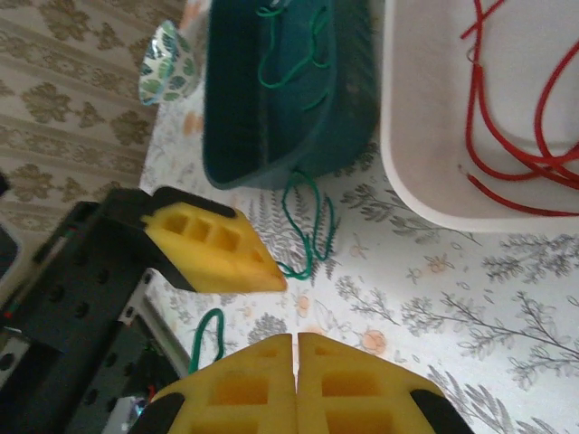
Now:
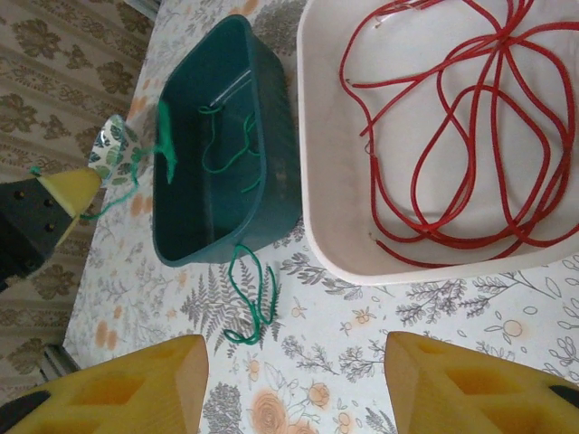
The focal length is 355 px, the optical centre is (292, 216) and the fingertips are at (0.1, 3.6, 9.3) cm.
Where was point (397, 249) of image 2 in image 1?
[495, 187]
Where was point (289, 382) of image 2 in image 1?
[340, 324]
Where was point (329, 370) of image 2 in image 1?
[389, 318]
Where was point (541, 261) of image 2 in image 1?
out of view
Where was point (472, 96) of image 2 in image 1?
out of view
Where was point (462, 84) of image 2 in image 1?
out of view
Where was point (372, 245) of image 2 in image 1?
[460, 180]
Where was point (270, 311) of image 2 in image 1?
[325, 246]
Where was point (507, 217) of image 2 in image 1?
out of view
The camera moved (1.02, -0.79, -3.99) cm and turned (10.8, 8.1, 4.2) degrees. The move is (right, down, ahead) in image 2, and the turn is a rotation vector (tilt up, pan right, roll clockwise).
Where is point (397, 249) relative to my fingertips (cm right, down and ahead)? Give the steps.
In image 1: (495, 187)
Lens distortion: small
Without the rotation = (495, 187) rotated by (-10.8, -8.1, -4.2) degrees = (433, 242)
Shift in x = 433 - 397 = 36 px
Pixels from centre = 433 - 292 = 141 px
Depth = (focal length × move right - pixels from centre × move ahead) / shift = (355 × 1.02 - 141 × (-3.99)) / 36 = (362.1 - (-562.59)) / 36 = 924.69 / 36 = 25.7 cm
Right of the camera = (x - centre x) × depth / focal length = (397 - 292) × 25.7 / 355 = 7.6 cm
Down from the camera = (y - centre y) × depth / focal length = (249 - 216) × 25.7 / 355 = 2.4 cm
Offset = (right, down, depth) - fingertips = (7.6, 2.4, 25.7) - (0.1, 3.6, 9.3) = (7.5, -1.2, 16.4) cm
Between the fingers? no
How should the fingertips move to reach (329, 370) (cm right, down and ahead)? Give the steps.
In image 1: (389, 318)
Lens distortion: small
Without the rotation = (389, 318) rotated by (-10.8, -8.1, -4.2) degrees = (352, 385)
Shift in x = 352 - 329 = 23 px
Pixels from centre = 352 - 292 = 60 px
Depth = (focal length × move right - pixels from centre × move ahead) / shift = (355 × 1.02 - 60 × (-3.99)) / 23 = (362.1 - (-239.4)) / 23 = 601.5 / 23 = 26.2 cm
Right of the camera = (x - centre x) × depth / focal length = (329 - 292) × 26.2 / 355 = 2.7 cm
Down from the camera = (y - centre y) × depth / focal length = (370 - 216) × 26.2 / 355 = 11.4 cm
Offset = (right, down, depth) - fingertips = (2.7, 11.4, 26.2) - (0.1, 3.6, 9.3) = (2.6, 7.8, 16.9) cm
Between the fingers? no
